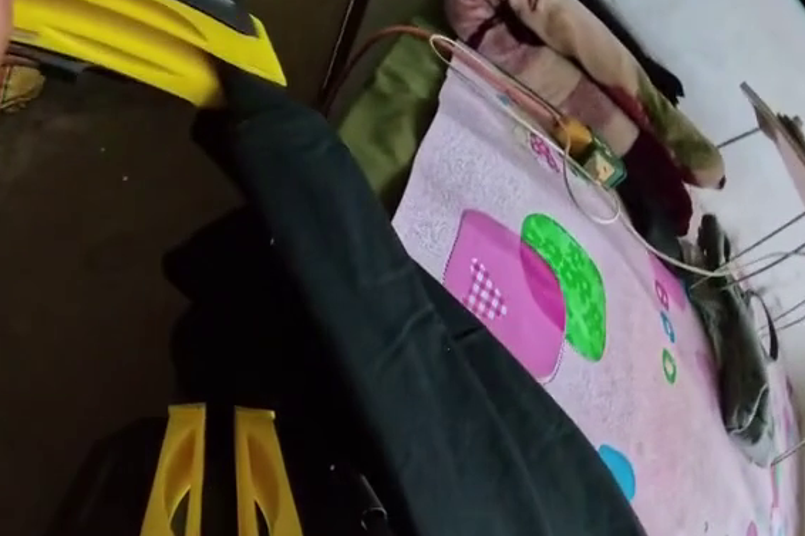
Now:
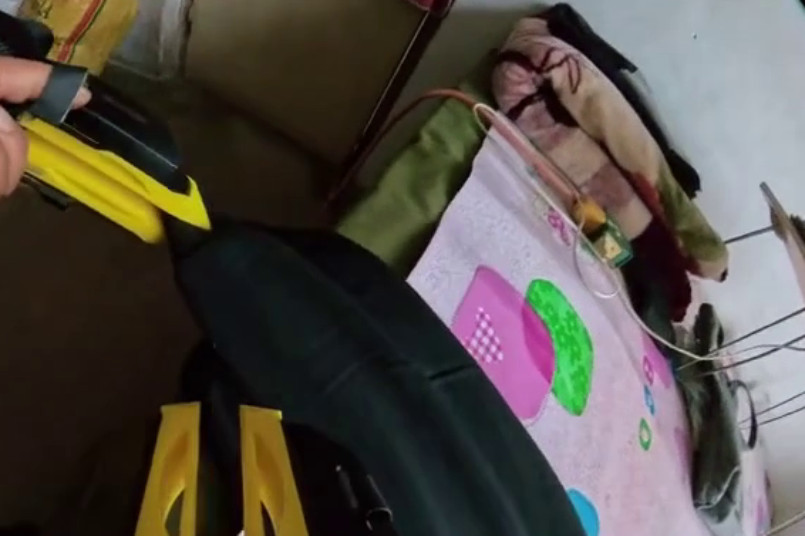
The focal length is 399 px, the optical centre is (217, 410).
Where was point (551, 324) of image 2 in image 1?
[554, 263]
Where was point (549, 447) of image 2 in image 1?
[572, 402]
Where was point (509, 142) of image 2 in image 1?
[475, 71]
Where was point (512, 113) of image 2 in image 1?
[472, 40]
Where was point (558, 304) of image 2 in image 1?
[558, 239]
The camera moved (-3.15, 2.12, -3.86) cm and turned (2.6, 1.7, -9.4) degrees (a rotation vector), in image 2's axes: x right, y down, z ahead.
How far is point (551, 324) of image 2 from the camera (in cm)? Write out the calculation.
In image 1: (554, 263)
Lens distortion: too large to triangulate
Depth by eye ≈ 37.1 cm
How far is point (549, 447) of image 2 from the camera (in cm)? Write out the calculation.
In image 1: (572, 402)
Lens distortion: too large to triangulate
Depth by eye ≈ 32.7 cm
